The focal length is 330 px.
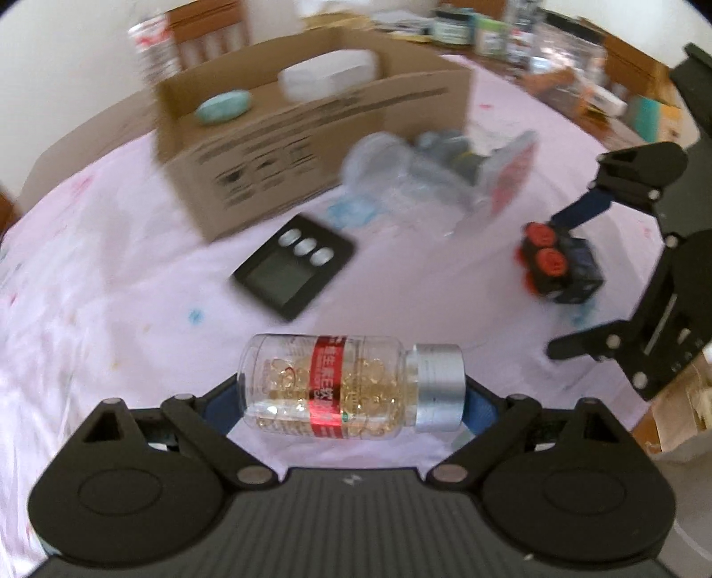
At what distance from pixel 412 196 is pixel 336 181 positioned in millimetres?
79

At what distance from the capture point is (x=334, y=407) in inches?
4.62

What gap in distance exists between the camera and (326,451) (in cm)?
14.8

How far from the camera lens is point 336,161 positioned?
0.730ft

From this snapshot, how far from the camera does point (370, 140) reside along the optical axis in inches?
7.70

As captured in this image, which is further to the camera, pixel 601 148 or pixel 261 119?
pixel 601 148

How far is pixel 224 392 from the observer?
11.1cm

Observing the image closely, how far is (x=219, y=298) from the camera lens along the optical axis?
0.196 metres

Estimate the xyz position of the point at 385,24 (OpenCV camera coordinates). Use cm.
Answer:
(7.4, -60.7, 54.2)

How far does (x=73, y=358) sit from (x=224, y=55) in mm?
358

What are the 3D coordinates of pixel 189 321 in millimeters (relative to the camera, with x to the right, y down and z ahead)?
(-101, 14, 188)

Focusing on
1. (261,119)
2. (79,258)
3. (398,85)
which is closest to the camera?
(261,119)

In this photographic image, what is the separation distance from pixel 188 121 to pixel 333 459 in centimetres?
37.6

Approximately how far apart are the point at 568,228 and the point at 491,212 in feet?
0.214

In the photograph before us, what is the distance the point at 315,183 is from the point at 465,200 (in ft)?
0.361

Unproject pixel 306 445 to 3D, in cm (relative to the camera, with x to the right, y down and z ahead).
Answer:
(-2.2, 7.1, 15.0)

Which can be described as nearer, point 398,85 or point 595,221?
point 398,85

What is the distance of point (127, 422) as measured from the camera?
7.0 cm

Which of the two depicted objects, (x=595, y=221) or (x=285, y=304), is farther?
(x=595, y=221)

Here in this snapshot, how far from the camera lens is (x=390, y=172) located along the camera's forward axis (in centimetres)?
19.1

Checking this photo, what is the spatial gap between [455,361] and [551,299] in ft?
0.346

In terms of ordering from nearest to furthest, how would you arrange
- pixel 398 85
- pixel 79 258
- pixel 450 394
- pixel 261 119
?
pixel 450 394
pixel 261 119
pixel 398 85
pixel 79 258

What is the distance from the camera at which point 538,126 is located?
0.304 m
